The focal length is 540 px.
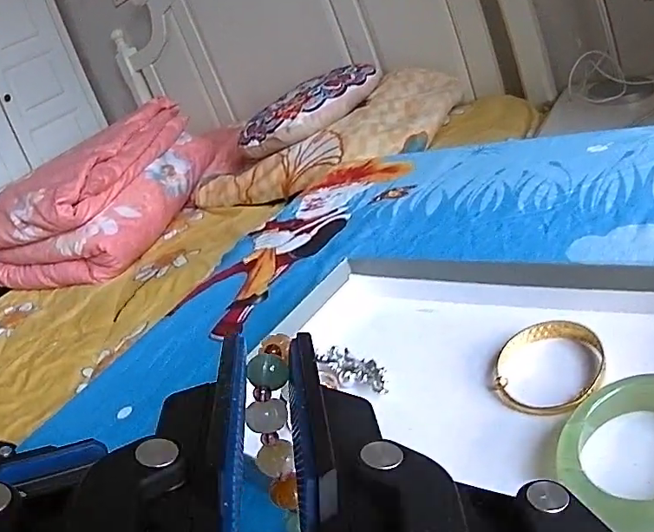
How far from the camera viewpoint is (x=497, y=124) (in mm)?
1052

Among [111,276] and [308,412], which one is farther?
[111,276]

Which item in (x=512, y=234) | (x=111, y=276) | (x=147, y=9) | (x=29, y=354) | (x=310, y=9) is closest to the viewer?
(x=512, y=234)

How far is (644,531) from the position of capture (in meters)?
0.160

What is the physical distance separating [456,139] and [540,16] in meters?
0.370

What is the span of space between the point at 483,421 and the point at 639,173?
278 mm

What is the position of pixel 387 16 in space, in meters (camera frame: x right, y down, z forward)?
(0.164, -0.620, 1.242)

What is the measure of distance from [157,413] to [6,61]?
87.81 inches

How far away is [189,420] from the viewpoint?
8.7cm

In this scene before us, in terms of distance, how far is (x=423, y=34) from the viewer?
1220mm

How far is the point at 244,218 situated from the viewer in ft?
3.762

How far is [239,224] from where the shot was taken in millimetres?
1132

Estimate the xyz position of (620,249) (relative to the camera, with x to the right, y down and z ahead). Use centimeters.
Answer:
(20.0, -0.7, 32.5)

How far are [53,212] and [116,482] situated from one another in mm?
1180

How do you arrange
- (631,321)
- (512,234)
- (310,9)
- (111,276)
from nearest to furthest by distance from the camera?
1. (631,321)
2. (512,234)
3. (111,276)
4. (310,9)

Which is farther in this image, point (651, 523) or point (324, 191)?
point (324, 191)

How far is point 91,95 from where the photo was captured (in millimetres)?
2233

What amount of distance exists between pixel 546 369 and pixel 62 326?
978mm

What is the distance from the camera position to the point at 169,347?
1.423 ft

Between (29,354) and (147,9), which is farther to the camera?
(147,9)

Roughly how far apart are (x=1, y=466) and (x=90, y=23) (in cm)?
229.5

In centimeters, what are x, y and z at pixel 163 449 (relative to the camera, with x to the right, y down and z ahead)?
(-2.4, 2.8, 7.6)

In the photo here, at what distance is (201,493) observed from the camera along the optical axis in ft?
0.235
